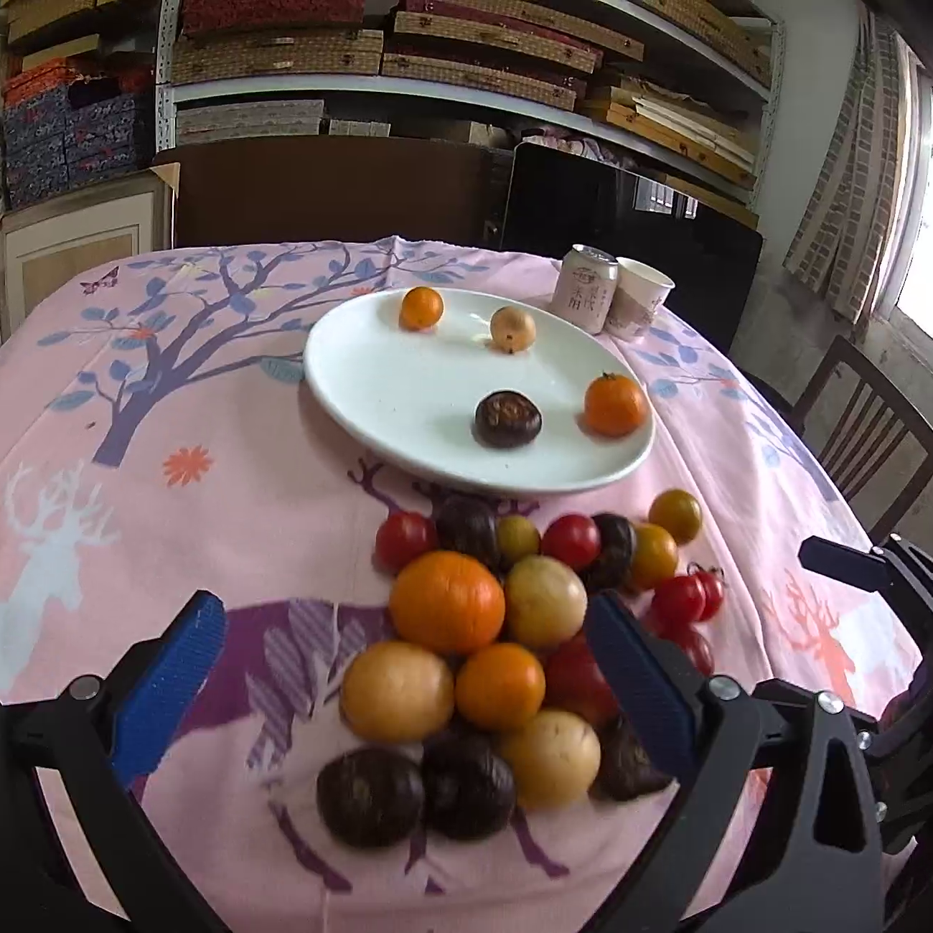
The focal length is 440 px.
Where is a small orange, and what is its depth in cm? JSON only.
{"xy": [448, 603], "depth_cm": 16.2}
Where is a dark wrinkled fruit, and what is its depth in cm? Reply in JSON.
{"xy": [368, 795], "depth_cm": 11.7}
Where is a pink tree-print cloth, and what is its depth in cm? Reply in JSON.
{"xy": [145, 448], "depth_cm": 25.0}
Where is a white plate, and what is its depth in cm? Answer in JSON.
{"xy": [408, 393], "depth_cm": 31.1}
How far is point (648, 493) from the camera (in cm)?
27.5
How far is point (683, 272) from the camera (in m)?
1.09
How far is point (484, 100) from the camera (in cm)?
83.9
